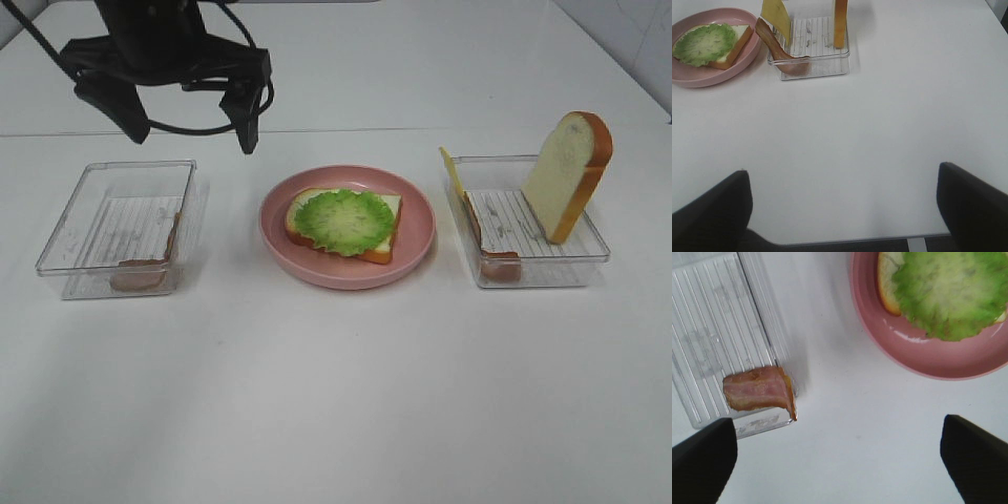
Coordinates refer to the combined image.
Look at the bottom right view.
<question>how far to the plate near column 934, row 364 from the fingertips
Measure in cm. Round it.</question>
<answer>~19 cm</answer>
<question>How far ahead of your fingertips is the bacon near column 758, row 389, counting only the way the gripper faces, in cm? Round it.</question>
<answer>~15 cm</answer>
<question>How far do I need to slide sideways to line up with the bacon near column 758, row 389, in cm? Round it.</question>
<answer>left 8 cm</answer>
